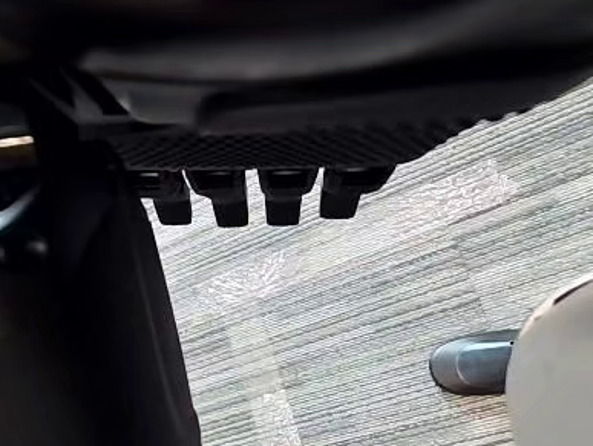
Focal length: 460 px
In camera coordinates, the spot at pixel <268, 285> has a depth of 606mm.
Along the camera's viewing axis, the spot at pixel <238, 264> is 623mm out.
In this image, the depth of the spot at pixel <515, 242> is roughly 552mm.
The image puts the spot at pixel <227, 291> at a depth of 618mm.
